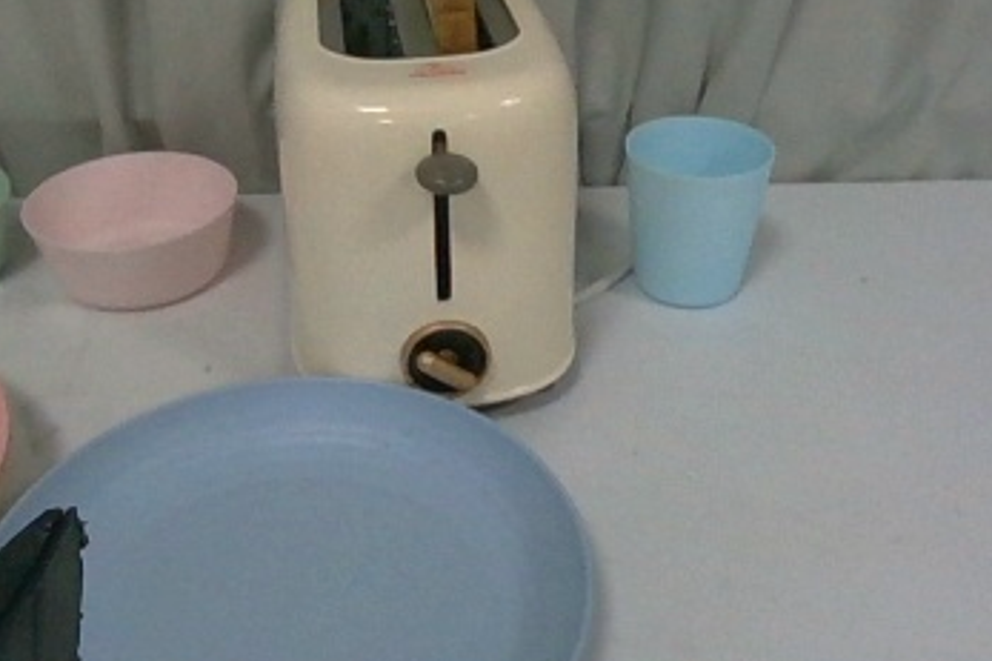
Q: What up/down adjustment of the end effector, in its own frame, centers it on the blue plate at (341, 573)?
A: 0.254 meters down
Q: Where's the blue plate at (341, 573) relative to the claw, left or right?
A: Left
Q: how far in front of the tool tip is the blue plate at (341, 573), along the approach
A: 0.243 meters
